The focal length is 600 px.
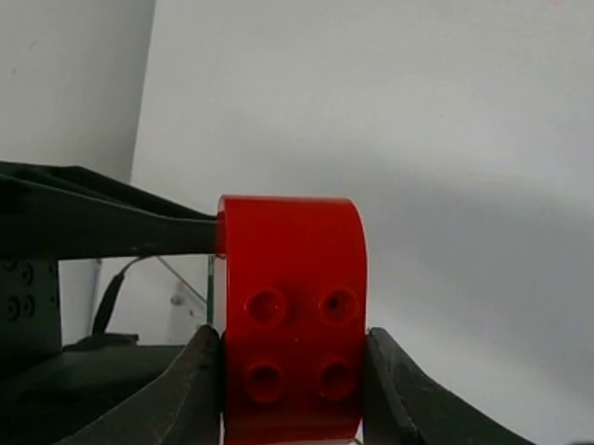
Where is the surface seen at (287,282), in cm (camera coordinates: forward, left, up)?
(13.1, 0.2, -1.3)

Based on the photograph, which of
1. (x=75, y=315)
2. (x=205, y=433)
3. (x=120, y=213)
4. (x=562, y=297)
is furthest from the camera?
(x=75, y=315)

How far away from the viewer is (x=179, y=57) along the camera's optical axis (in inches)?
25.85

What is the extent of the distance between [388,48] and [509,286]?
187 mm

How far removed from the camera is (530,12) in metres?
0.346

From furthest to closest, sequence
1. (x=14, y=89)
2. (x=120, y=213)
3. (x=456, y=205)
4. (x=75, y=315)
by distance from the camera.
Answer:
(x=75, y=315)
(x=14, y=89)
(x=456, y=205)
(x=120, y=213)

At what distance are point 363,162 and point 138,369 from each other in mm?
311

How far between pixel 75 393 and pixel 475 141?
29.5 cm

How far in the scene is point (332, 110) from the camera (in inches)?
18.65

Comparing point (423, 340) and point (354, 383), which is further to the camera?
point (423, 340)

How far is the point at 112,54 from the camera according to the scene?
776 mm

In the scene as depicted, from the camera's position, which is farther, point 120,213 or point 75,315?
point 75,315

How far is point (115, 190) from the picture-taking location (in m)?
0.200

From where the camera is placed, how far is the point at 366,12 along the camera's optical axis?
445 mm

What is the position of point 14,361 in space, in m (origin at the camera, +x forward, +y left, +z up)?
(0.177, 0.084, -0.041)

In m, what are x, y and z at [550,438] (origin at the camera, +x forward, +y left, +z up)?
(0.337, -0.145, -0.124)

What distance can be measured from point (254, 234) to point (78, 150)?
28.65 inches

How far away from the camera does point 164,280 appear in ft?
2.249

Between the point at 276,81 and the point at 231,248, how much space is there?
0.415 metres

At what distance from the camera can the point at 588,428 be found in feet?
1.050

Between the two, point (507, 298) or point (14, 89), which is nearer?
point (507, 298)

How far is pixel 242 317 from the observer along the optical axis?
0.129m

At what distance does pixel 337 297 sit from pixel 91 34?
71.7 cm
